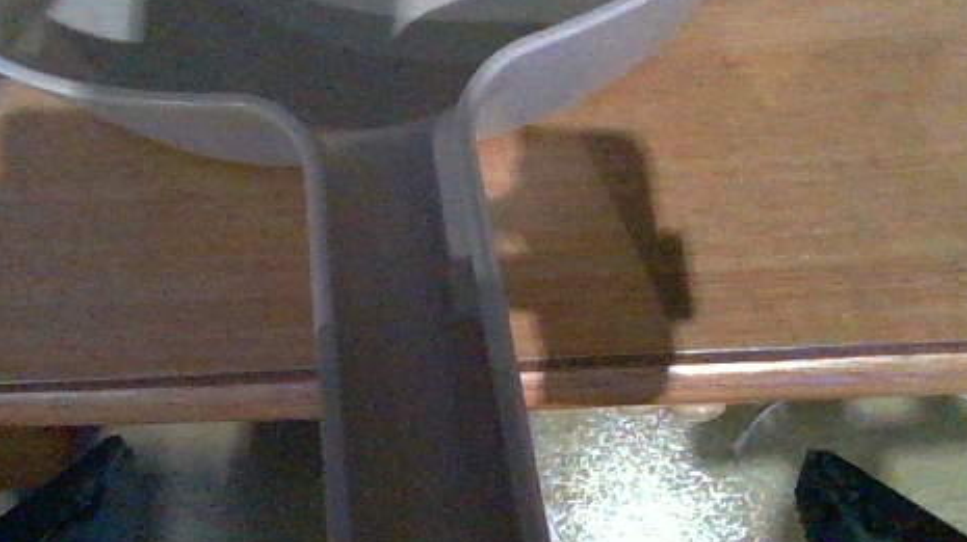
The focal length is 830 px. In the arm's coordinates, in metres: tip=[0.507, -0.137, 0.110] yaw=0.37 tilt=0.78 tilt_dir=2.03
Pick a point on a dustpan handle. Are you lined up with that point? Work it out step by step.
Dustpan handle: pixel (398, 416)
Spot straight below the gripper: (461, 481)
Gap right in the picture ≈ -0.009 m
Gap up in the picture ≈ 0.009 m
Picture right, in the arm's axes = (cos(yaw), sin(yaw)) = (cos(0.37), sin(0.37)) = (0.932, 0.362)
Picture up, in the arm's axes = (-sin(yaw), cos(yaw)) = (-0.362, 0.932)
Move = gap right × picture right + gap up × picture up = -0.009 × (0.932, 0.362) + 0.009 × (-0.362, 0.932) = (-0.012, 0.005) m
Goal = tip + move = (0.507, -0.137) + (-0.012, 0.005) = (0.495, -0.132) m
Distance to move = √((-0.012)² + 0.005²) = 0.013 m
Lined up (within 0.02 m)? 0.013 < 0.02, so yes
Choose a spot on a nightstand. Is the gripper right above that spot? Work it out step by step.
Nightstand: pixel (809, 206)
Spot straight below the gripper: (461, 481)
Gap right in the picture ≈ 0.085 m
Gap up in the picture ≈ 0.068 m
Picture right, in the arm's axes = (cos(yaw), sin(yaw)) = (cos(0.37), sin(0.37)) = (0.932, 0.362)
Picture up, in the arm's axes = (-sin(yaw), cos(yaw)) = (-0.362, 0.932)
Move = gap right × picture right + gap up × picture up = 0.085 × (0.932, 0.362) + 0.068 × (-0.362, 0.932) = (0.055, 0.094) m
Goal = tip + move = (0.507, -0.137) + (0.055, 0.094) = (0.562, -0.043) m
Distance to move = √(0.055² + 0.094²) = 0.109 m
Lined up (within 0.02 m)? 0.109 ≥ 0.02, so no
